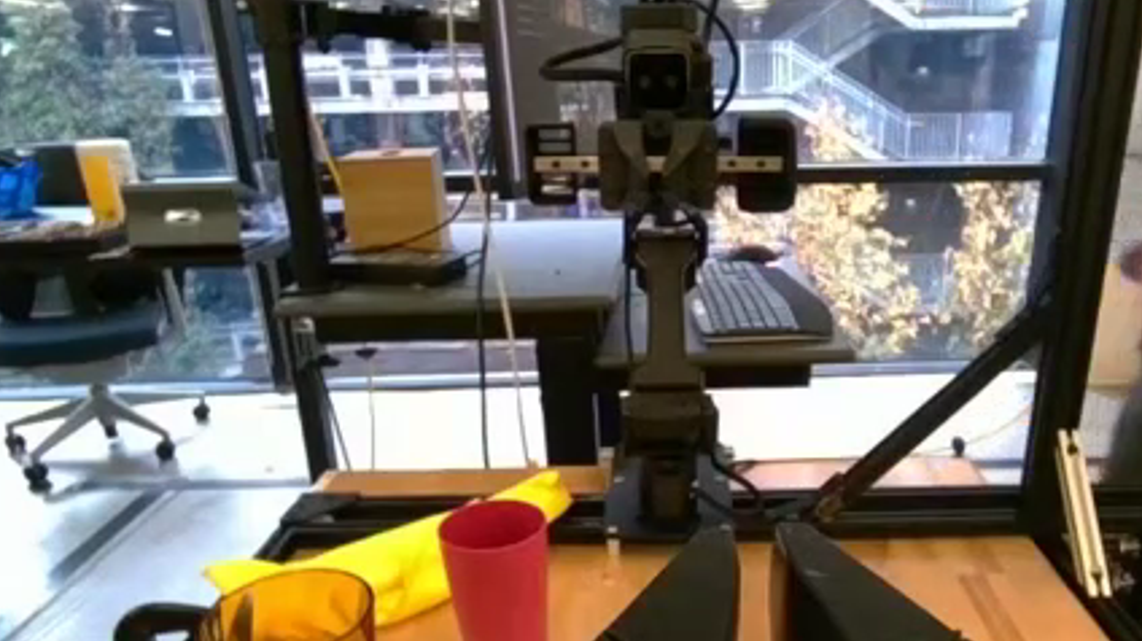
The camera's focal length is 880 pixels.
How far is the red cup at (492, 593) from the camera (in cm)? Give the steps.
Physical span ≈ 6.5 cm
Edges: (452, 602), (545, 582)
Apparent span = √((545 - 452)² + (602 - 582)²) = 95 px
Depth = focal length × physical span / apparent span = 880 × 6.5 / 95 = 60.2 cm
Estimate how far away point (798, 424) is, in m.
3.050
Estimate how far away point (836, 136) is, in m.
3.363
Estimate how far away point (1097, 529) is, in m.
0.775
